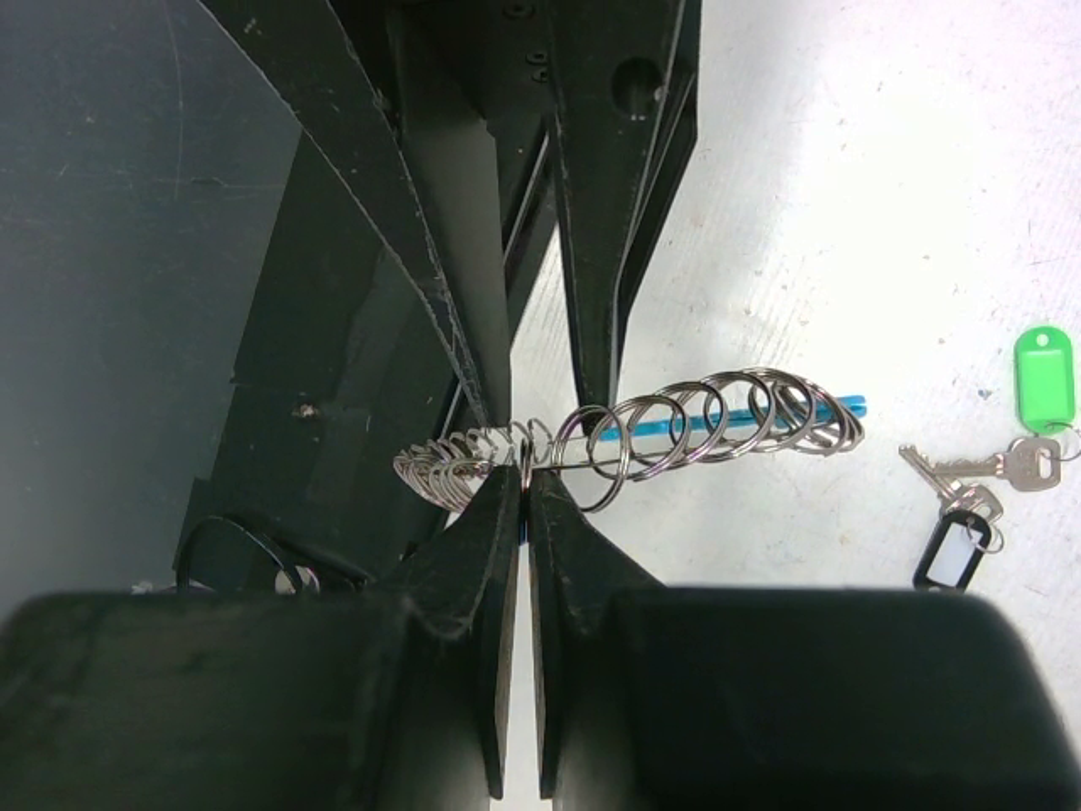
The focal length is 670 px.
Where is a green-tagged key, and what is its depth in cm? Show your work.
Position in the image: (1041, 353)
Opposite edges: (1044, 326), (1044, 433)
Size in the image = 433 - 326 = 107 px
Physical size ≈ 4.8 cm
Depth = focal length * physical size / size in the image = 670 * 4.8 / 107 = 30.1 cm
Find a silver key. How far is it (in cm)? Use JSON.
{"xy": [1031, 465], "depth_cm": 30.3}
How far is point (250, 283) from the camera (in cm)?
39.3
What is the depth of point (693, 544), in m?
0.344
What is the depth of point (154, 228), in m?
0.405
